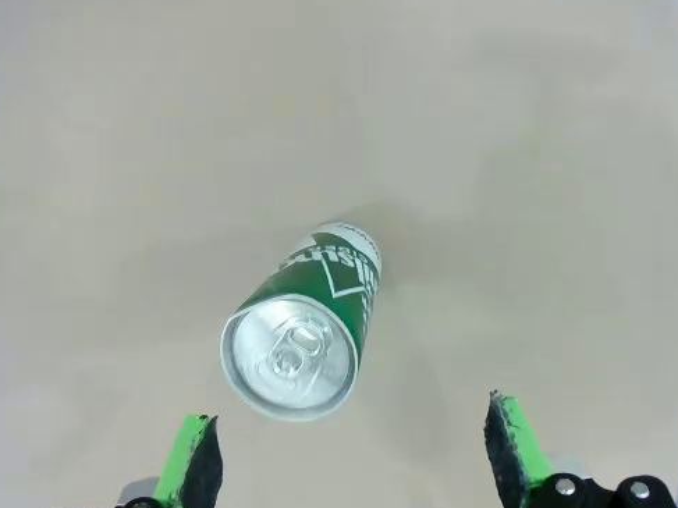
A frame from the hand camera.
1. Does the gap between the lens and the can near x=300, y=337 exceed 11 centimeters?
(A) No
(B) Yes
(B) Yes
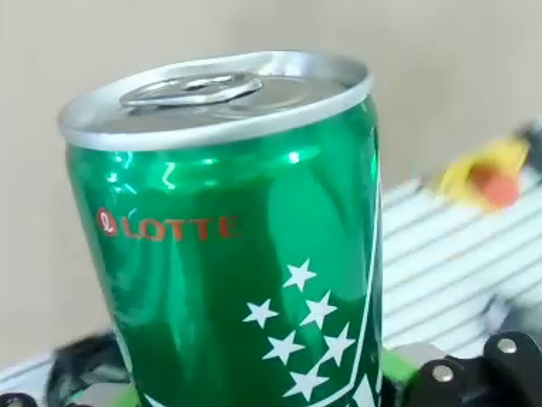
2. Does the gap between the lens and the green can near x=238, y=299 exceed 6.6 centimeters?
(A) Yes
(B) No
(A) Yes
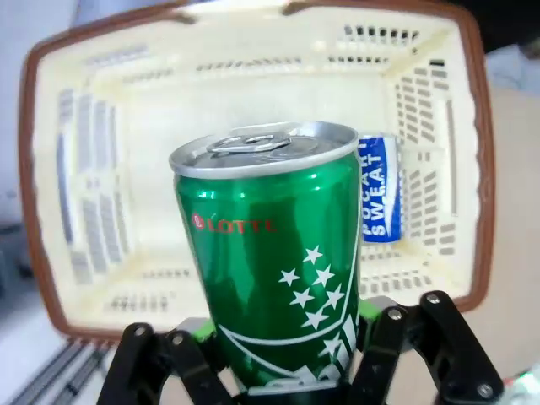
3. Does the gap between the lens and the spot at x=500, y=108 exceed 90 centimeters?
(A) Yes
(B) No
(B) No
